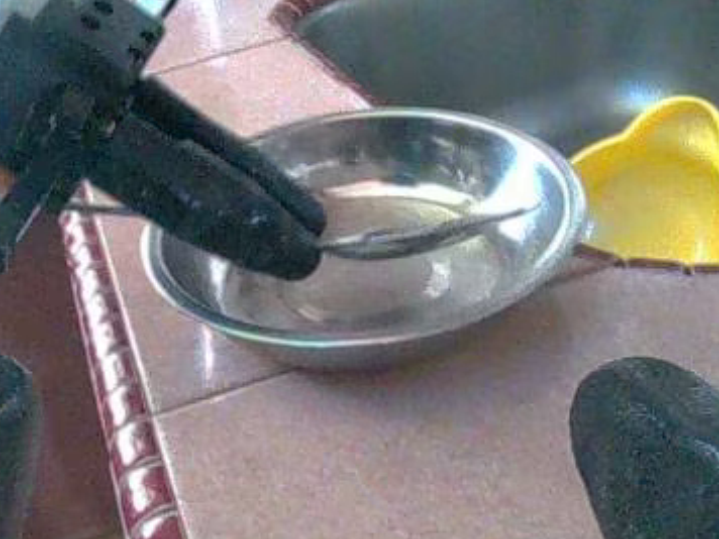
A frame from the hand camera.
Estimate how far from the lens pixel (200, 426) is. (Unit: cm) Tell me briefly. Estimated at 23.8 centimetres.
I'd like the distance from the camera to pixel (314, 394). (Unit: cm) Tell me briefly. 24.4 centimetres or so.
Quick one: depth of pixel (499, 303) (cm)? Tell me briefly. Depth: 23.2 centimetres.
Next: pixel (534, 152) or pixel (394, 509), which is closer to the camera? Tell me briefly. Pixel (394, 509) sits closer.
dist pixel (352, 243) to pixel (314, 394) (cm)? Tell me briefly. I get 7.4 centimetres.
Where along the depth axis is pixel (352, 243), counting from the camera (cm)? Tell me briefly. Maybe 30.0 centimetres.
